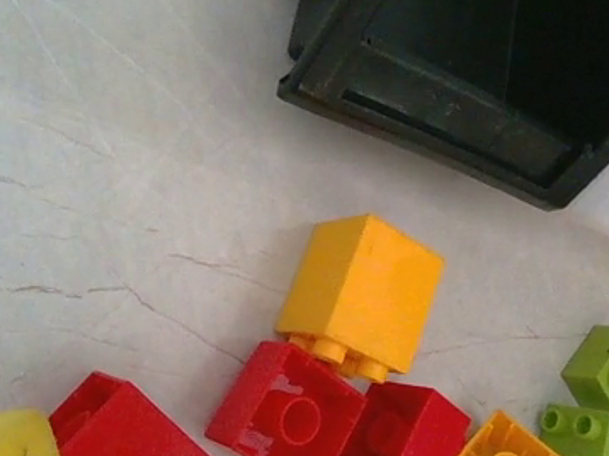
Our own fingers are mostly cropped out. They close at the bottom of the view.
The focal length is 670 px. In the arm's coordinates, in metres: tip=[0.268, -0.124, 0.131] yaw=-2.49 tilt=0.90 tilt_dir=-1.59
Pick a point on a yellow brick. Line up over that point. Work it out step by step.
Yellow brick: pixel (363, 291)
Where the gripper would land: (168, 400)
Error right in the picture ≈ 0.054 m
Error up in the picture ≈ 0.027 m
Picture right, in the arm's axes = (cos(yaw), sin(yaw)) = (cos(-2.49), sin(-2.49)) = (-0.795, -0.606)
Picture up, in the arm's axes = (-sin(yaw), cos(yaw)) = (0.606, -0.795)
Move = error right × picture right + error up × picture up = 0.054 × (-0.795, -0.606) + 0.027 × (0.606, -0.795) = (-0.027, -0.054) m
New position = tip + move = (0.268, -0.124) + (-0.027, -0.054) = (0.241, -0.178) m
Length of the move = √((-0.027)² + (-0.054)²) = 0.060 m
Lined up before the move (within 0.02 m)? 0.060 ≥ 0.02, so no
